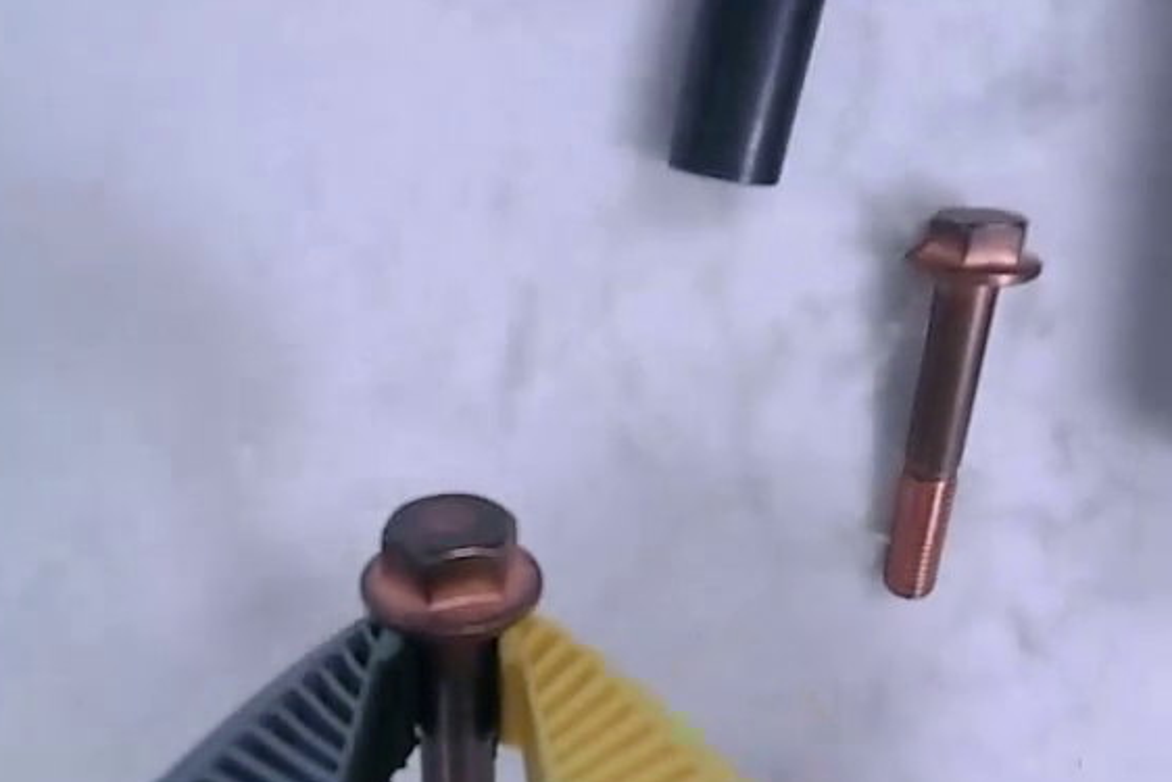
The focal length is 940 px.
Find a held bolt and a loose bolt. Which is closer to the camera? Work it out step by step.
Held bolt: at (445, 687), depth: about 12.2 cm
Loose bolt: at (954, 395), depth: about 16.7 cm
Depths: 12.2 < 16.7
Answer: held bolt
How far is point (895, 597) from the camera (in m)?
0.191
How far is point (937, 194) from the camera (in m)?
0.162
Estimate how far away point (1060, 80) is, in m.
0.153
